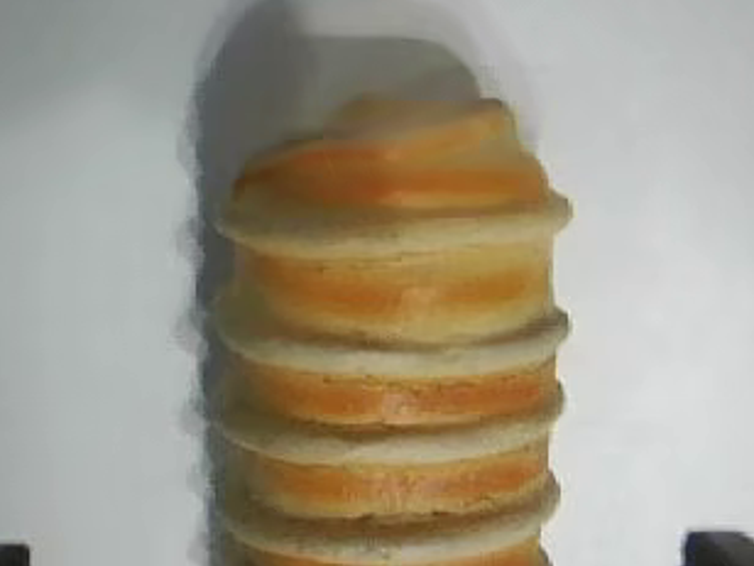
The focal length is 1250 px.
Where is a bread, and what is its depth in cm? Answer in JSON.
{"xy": [390, 324], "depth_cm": 18.8}
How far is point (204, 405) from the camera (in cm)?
23.7
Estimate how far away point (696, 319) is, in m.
0.241
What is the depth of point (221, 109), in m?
0.223
